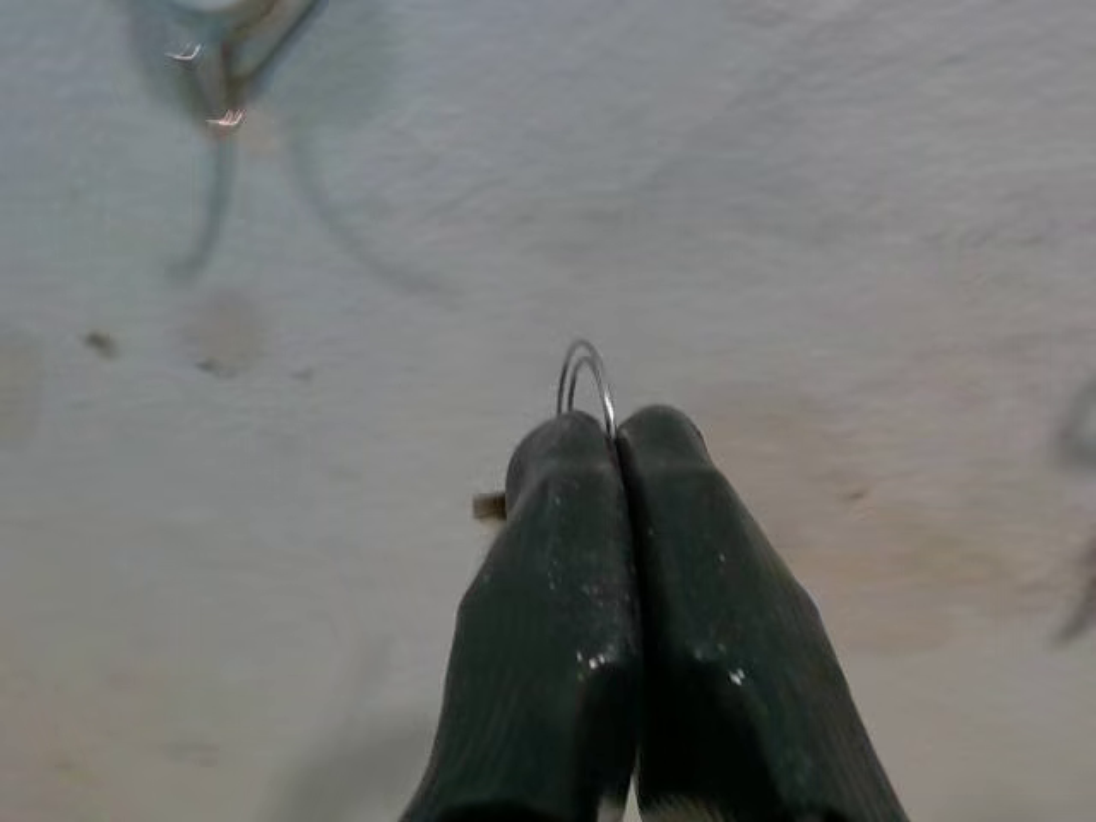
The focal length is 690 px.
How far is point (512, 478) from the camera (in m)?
0.084
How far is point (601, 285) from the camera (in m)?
0.166
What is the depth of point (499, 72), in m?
0.148
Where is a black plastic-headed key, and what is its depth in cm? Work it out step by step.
Location: (565, 555)
Edge pixels: (459, 608), (639, 656)
Apparent size = sqrt((639 - 459)^2 + (656 - 608)^2) = 186 px
Physical size: about 1.7 cm
Depth = focal length * physical size / apparent size = 690 * 1.7 / 186 = 6.3 cm
